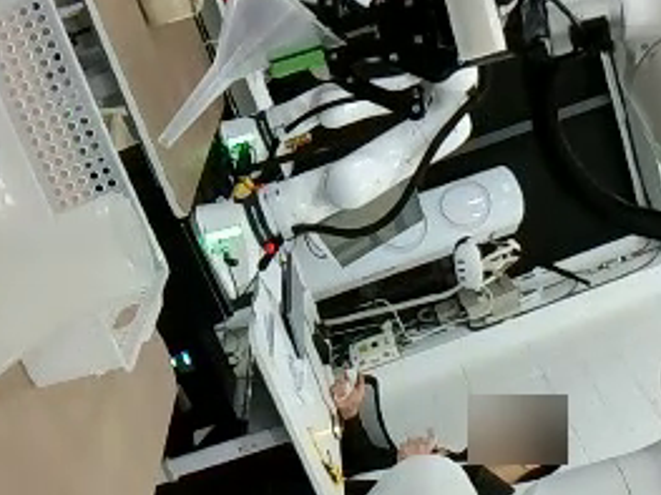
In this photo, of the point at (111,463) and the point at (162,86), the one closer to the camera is the point at (111,463).
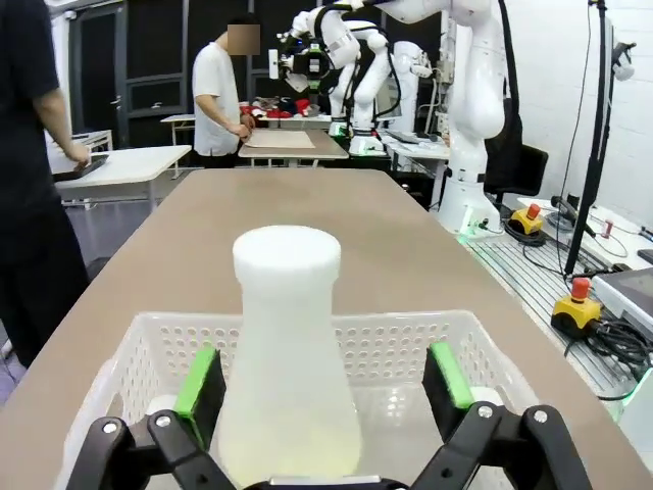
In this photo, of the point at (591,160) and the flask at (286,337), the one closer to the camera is the flask at (286,337).
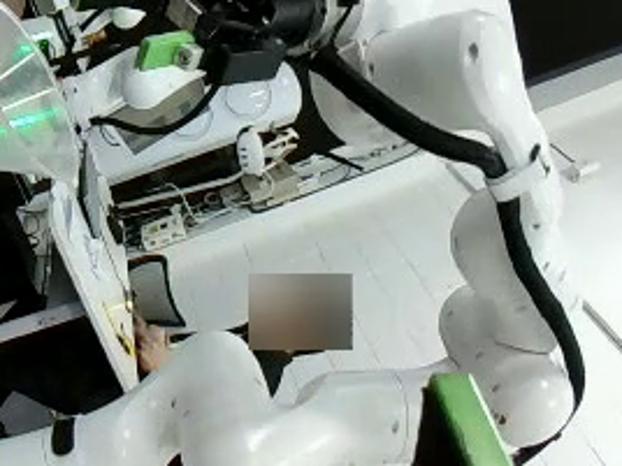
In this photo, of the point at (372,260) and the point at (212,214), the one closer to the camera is the point at (372,260).
